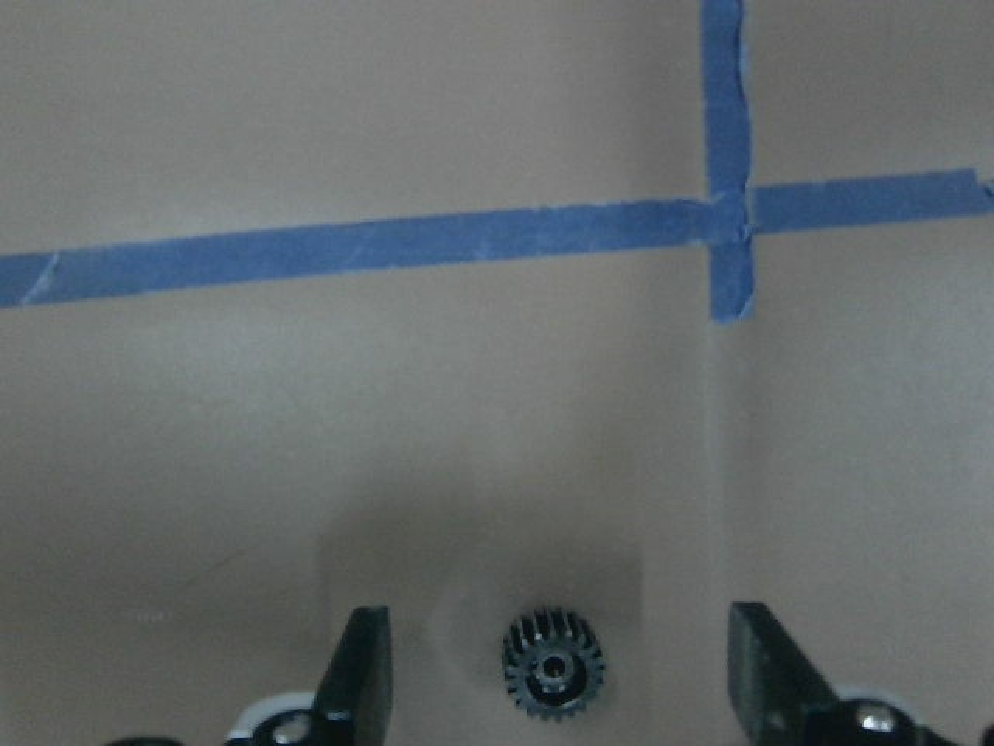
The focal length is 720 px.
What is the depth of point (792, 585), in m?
0.17
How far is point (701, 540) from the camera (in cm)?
16.3
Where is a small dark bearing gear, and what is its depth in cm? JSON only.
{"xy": [553, 661], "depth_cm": 16.2}
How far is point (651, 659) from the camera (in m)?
0.17
